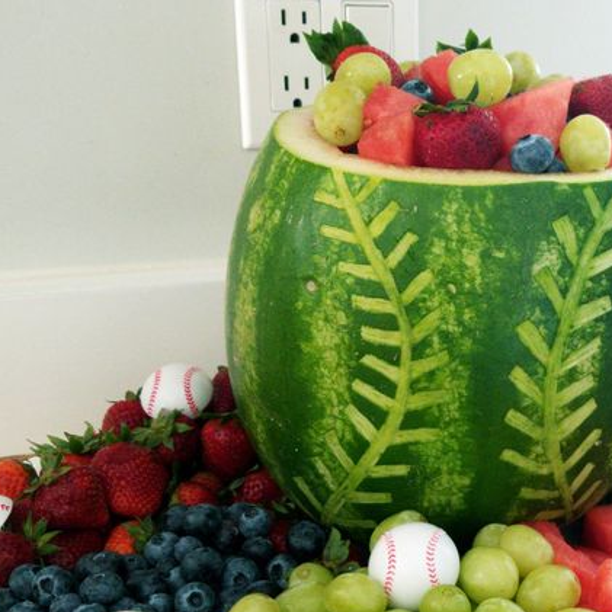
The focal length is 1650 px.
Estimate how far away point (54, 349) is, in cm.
82.7
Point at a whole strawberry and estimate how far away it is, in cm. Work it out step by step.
Location: (457, 137)
Opposite edges: (415, 134), (500, 143)
Size in pixels = √((500 − 415)² + (143 − 134)²) = 85 px
Physical size ≈ 3.3 cm
Distance = focal length × physical size / size in pixels = 1650 × 3.3 / 85 = 64.1 cm
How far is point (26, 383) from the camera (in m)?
0.829
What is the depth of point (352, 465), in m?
0.653
